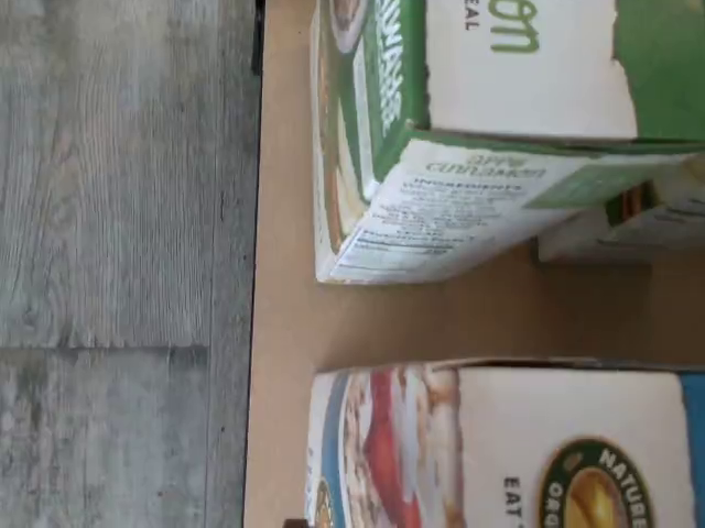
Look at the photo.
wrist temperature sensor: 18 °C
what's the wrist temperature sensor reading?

18 °C

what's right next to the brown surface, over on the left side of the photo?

the grey plank floor

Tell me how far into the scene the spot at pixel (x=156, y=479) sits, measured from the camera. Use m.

0.370 metres

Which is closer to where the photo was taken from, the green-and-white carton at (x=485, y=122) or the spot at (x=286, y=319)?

the green-and-white carton

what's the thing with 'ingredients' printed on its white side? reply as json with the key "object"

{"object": "food box"}

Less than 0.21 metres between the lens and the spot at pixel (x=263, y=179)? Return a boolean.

false

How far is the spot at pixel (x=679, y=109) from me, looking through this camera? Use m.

0.131 metres

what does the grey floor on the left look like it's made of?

wood or wood-look planks

